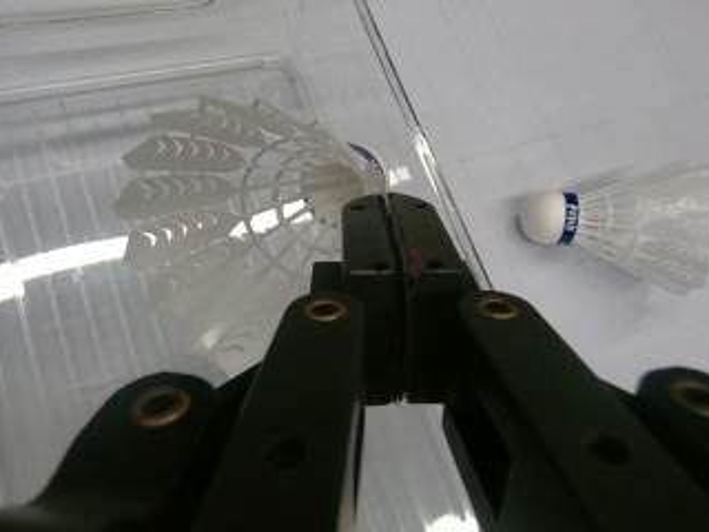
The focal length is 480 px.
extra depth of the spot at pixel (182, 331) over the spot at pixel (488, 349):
115 mm
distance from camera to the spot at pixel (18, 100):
196 mm
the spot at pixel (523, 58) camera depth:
274 mm
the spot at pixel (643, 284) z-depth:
247 mm
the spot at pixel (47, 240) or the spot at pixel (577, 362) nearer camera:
the spot at pixel (577, 362)
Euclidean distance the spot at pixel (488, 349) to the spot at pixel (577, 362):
12 mm
